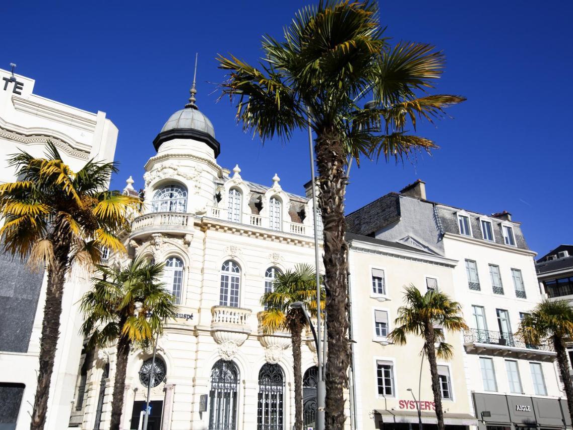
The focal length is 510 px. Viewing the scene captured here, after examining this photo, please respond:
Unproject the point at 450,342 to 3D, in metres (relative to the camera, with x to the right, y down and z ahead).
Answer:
(9.70, 7.56, 30.33)

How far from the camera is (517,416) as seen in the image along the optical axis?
30.5 metres

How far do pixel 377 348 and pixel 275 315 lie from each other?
31.5ft

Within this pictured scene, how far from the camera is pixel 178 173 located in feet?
89.1

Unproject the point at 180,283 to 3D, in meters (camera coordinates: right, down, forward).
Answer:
(-5.33, 3.45, 25.40)

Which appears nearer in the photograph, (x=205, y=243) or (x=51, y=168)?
(x=51, y=168)

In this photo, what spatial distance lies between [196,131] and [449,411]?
826 inches

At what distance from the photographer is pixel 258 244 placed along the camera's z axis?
2769 centimetres

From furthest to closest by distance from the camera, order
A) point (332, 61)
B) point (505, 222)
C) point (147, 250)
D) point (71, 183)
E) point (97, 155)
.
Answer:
point (505, 222) → point (147, 250) → point (97, 155) → point (71, 183) → point (332, 61)

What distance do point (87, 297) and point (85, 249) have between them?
4.60 meters

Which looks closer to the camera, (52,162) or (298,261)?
(52,162)

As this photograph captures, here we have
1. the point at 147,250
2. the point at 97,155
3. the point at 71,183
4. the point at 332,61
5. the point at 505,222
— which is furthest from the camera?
the point at 505,222

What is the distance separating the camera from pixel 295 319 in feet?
68.5

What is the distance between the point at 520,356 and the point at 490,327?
9.02ft

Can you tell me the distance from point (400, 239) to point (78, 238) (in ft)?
86.0

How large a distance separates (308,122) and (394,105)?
199 centimetres

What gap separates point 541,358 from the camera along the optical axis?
33.6 meters

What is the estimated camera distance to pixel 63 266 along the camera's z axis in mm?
12326

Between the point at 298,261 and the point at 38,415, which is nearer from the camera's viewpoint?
the point at 38,415

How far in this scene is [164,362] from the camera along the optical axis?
77.3ft

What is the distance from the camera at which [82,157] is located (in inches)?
826

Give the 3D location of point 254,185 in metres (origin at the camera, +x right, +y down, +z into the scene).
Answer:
(-2.00, -1.84, 31.32)

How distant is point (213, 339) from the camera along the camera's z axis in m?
24.4
